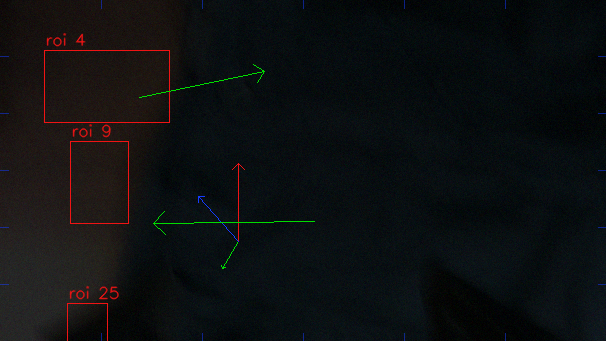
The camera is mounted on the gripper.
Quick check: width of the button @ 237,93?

0.7 inches

